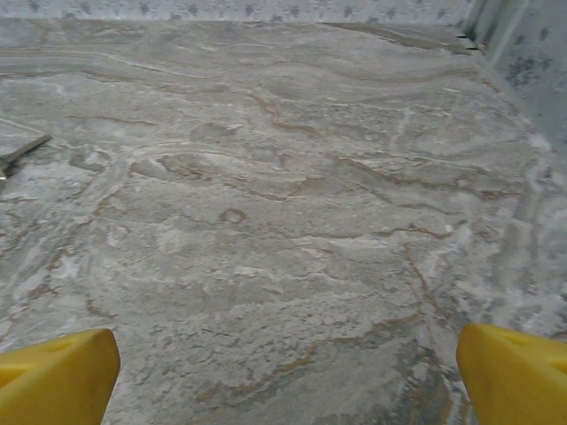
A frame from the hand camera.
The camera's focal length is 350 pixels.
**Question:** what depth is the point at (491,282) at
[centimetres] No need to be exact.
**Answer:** about 18 centimetres

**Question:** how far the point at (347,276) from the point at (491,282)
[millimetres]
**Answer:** about 75 millimetres

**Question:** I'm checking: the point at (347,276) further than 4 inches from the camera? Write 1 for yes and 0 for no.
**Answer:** 1

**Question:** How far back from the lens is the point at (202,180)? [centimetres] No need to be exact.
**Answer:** about 21 centimetres

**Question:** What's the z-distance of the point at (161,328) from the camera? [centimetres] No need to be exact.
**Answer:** about 16 centimetres

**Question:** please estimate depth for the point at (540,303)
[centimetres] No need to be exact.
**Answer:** about 17 centimetres

